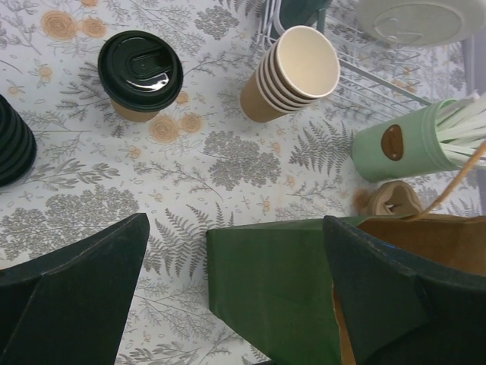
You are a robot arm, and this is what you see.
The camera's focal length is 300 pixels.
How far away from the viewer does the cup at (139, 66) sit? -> It's roughly 30.8 cm from the lens.
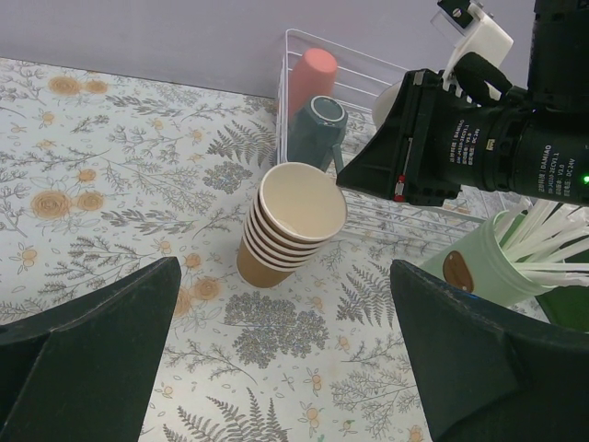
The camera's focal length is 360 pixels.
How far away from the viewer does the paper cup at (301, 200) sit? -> It's roughly 35.8 cm from the lens.
